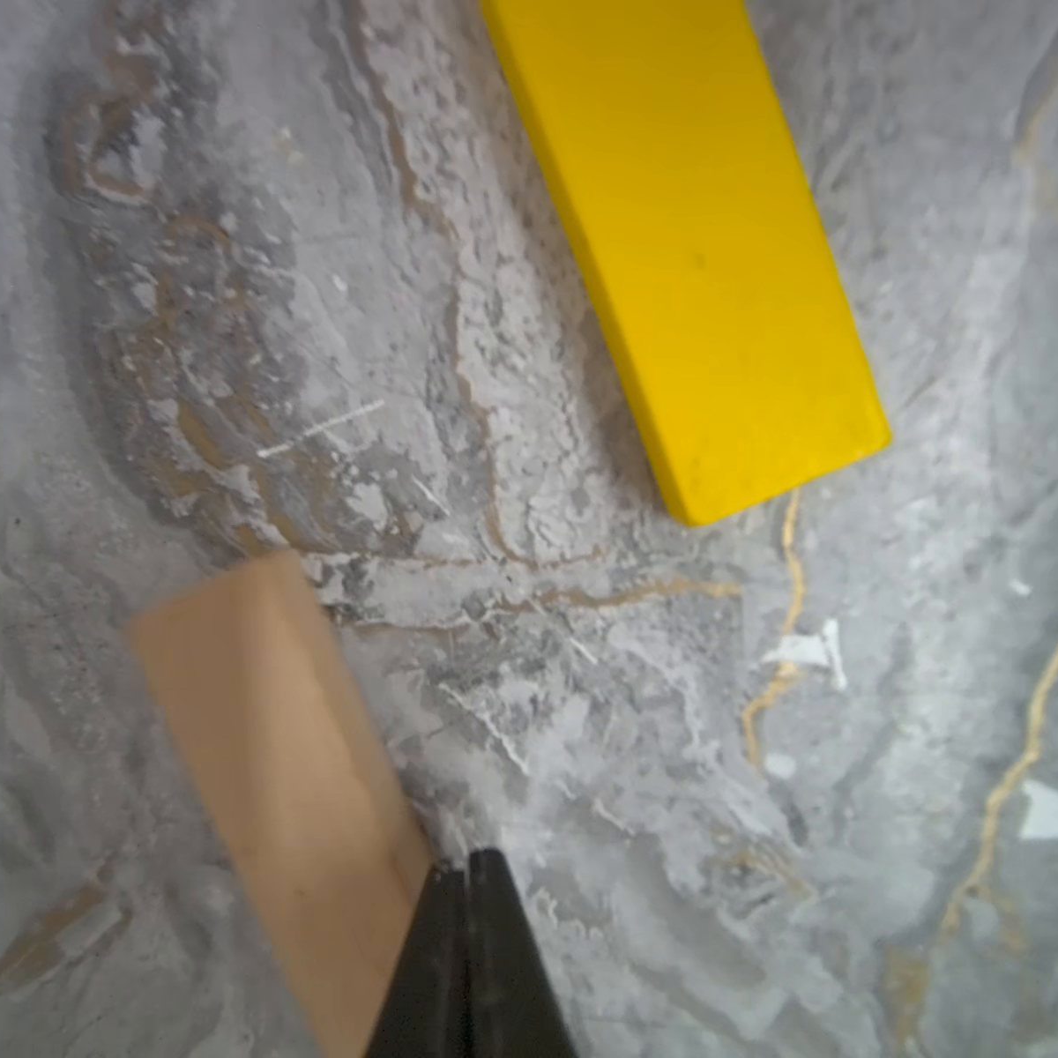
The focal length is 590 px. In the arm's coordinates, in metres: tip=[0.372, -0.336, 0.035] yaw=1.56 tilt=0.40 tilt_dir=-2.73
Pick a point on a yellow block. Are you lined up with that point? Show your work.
Yellow block: pixel (651, 112)
Spot straight below the gripper: (484, 810)
Gap right in the image ≈ 0.026 m
Gap up in the image ≈ 0.106 m
Image right, in the arm's axes = (cos(yaw), sin(yaw)) = (cos(1.56), sin(1.56)) = (0.011, 1.000)
Image up, in the arm's axes = (-sin(yaw), cos(yaw)) = (-1.000, 0.011)
Move = gap right * image right + gap up * image up = 0.026 * (0.011, 1.000) + 0.106 * (-1.000, 0.011) = (-0.106, 0.027) m
Goal = tip + move = (0.372, -0.336) + (-0.106, 0.027) = (0.266, -0.309) m
Distance to move = sqrt((-0.106)^2 + 0.027^2) = 0.109 m
Lined up (within 0.02 m)? 0.109 >= 0.02, so no
